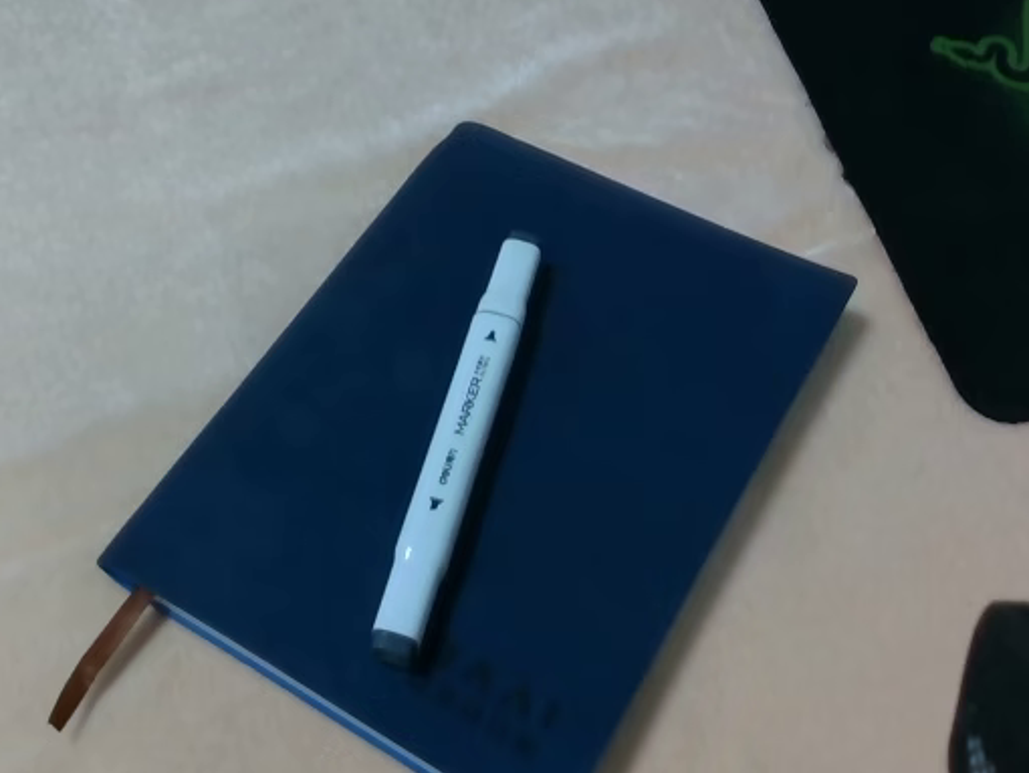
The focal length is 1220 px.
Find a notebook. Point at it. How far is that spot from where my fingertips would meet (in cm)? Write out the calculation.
Where the fingertips would meet: at (430, 711), depth ≈ 12.4 cm
Notebook: at (630, 447), depth ≈ 37.5 cm
Forward = object depth - fingertip depth = 37.5 - 12.4 = 25.1 cm
Right of the fingertips ≈ 6.8 cm
Down from the fingertips ≈ -2.0 cm
Straight-line distance = sqrt(forward^2 + right^2 + down^2) = sqrt(25.1^2 + 6.8^2 + (-2.0)^2) = 26.1 cm
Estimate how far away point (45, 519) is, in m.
0.374
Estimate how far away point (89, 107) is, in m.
0.462
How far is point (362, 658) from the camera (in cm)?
34.1
